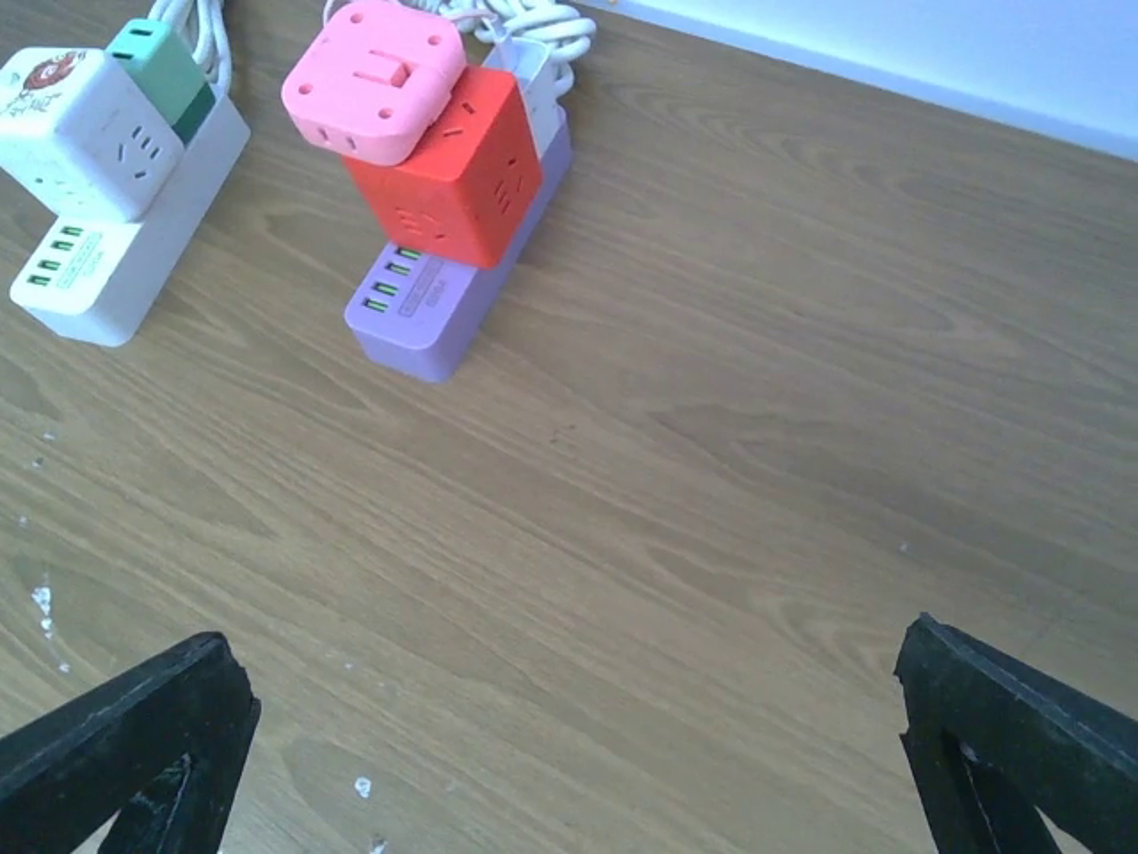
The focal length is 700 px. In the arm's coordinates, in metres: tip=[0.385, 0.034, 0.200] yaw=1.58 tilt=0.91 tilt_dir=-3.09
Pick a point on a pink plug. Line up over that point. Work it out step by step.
Pink plug: pixel (376, 82)
Where the gripper would land: (610, 732)
Gap right in the image ≈ -0.078 m
Gap up in the image ≈ 0.224 m
Image right, in the arm's axes = (cos(yaw), sin(yaw)) = (cos(1.58), sin(1.58)) = (-0.009, 1.000)
Image up, in the arm's axes = (-sin(yaw), cos(yaw)) = (-1.000, -0.009)
Move = gap right * image right + gap up * image up = -0.078 * (-0.009, 1.000) + 0.224 * (-1.000, -0.009) = (-0.223, -0.080) m
Target = tip + move = (0.385, 0.034) + (-0.223, -0.080) = (0.162, -0.046) m
Length of the move = sqrt((-0.223)^2 + (-0.080)^2) = 0.237 m
Already lined up (within 0.02 m)? 0.237 >= 0.02, so no
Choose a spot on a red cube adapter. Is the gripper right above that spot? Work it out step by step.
Red cube adapter: pixel (448, 175)
Where the gripper would land: (610, 732)
Gap right in the image ≈ -0.052 m
Gap up in the image ≈ 0.192 m
Image right, in the arm's axes = (cos(yaw), sin(yaw)) = (cos(1.58), sin(1.58)) = (-0.009, 1.000)
Image up, in the arm's axes = (-sin(yaw), cos(yaw)) = (-1.000, -0.009)
Move = gap right * image right + gap up * image up = -0.052 * (-0.009, 1.000) + 0.192 * (-1.000, -0.009) = (-0.192, -0.054) m
Target = tip + move = (0.385, 0.034) + (-0.192, -0.054) = (0.193, -0.020) m
Length of the move = sqrt((-0.192)^2 + (-0.054)^2) = 0.199 m
Lined up (within 0.02 m)? 0.199 >= 0.02, so no
